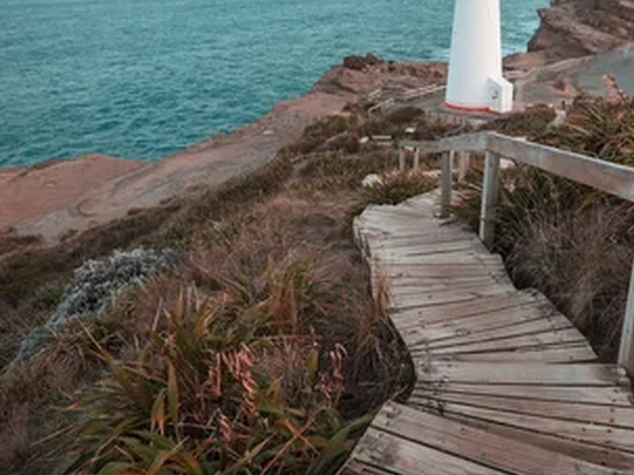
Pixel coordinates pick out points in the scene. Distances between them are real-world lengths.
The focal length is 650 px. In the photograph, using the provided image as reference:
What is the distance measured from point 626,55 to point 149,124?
98.3 feet

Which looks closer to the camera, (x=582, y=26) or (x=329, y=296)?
(x=329, y=296)

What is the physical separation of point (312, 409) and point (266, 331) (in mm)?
1136

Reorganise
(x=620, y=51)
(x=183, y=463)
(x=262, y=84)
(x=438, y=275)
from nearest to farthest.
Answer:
(x=183, y=463) → (x=438, y=275) → (x=620, y=51) → (x=262, y=84)

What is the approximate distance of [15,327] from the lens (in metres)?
10.0

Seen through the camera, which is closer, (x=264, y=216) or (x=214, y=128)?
(x=264, y=216)

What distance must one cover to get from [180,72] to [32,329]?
54.6 m

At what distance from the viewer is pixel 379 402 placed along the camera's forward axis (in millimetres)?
3988

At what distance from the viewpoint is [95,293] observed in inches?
326

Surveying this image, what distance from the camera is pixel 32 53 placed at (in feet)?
238

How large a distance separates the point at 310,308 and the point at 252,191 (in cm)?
1155

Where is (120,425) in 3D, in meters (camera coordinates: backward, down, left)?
(-3.57, 0.94, 0.96)

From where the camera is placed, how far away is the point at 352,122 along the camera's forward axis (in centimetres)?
2524

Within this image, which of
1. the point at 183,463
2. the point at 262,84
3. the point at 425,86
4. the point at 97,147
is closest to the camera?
the point at 183,463

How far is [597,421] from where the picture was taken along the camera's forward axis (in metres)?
3.33

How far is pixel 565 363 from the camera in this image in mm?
3907

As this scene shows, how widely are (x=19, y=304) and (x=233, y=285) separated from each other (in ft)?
29.1

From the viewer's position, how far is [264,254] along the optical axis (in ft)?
23.2

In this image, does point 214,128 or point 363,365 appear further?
point 214,128

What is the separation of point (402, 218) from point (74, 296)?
13.5 feet

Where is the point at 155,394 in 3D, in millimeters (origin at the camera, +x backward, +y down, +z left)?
(-3744, 828, 833)

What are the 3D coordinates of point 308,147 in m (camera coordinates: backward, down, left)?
(-22.28, -3.08, 0.22)

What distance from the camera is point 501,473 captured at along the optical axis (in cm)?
293
